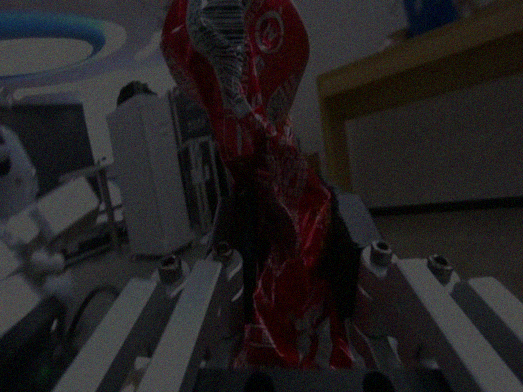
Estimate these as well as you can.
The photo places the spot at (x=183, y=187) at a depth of 2.6 m.
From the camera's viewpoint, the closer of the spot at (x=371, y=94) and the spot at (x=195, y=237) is the spot at (x=371, y=94).
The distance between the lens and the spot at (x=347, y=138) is 1.9 m.
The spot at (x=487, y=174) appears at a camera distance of 1.6 m.
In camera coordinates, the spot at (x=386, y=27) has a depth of 1.5 m.
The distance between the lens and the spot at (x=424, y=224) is 1.6 m.
